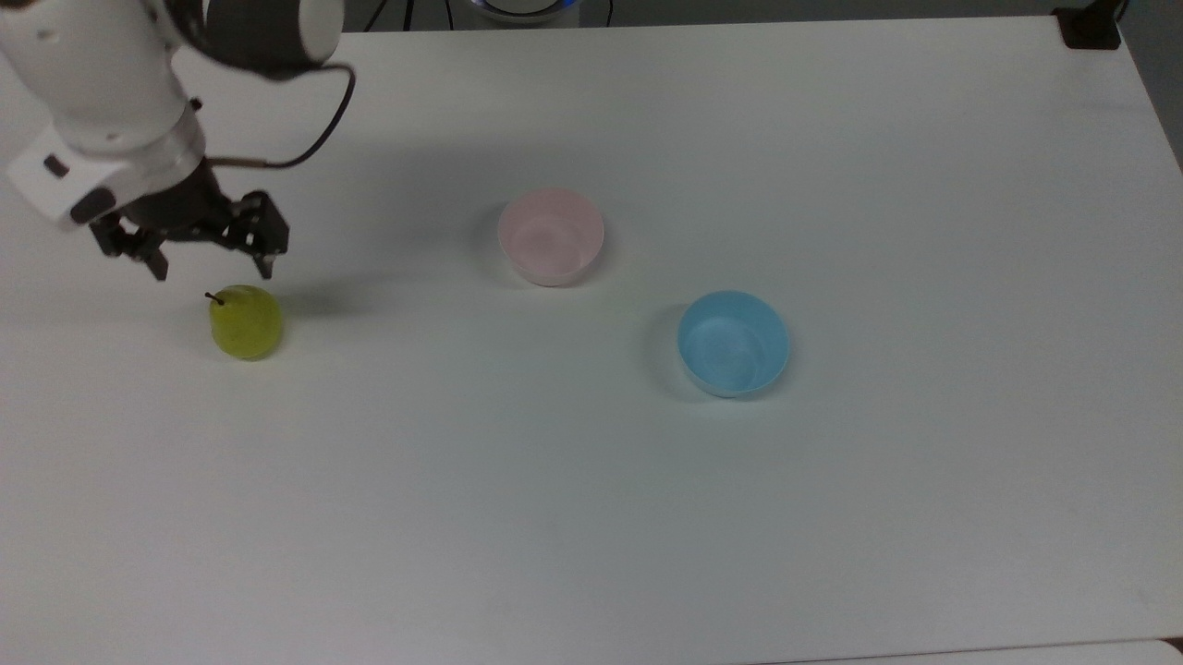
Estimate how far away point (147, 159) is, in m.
0.564
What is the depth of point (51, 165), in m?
0.559
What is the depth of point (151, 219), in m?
0.626
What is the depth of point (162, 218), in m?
0.626
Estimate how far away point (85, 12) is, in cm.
46.6
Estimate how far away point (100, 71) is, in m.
0.494
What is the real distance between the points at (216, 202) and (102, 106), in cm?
15.2
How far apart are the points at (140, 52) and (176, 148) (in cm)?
8.1
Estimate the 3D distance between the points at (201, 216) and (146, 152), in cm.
9.4
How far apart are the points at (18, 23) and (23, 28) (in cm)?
0.3
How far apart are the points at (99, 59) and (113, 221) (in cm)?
22.3
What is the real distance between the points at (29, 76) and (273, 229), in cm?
22.8
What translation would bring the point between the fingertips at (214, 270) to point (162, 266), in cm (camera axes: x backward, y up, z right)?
1.4, 0.2, -4.1
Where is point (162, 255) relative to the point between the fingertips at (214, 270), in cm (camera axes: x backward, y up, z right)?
1.4, 1.2, -4.2
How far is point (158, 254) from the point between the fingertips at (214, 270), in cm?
4.8
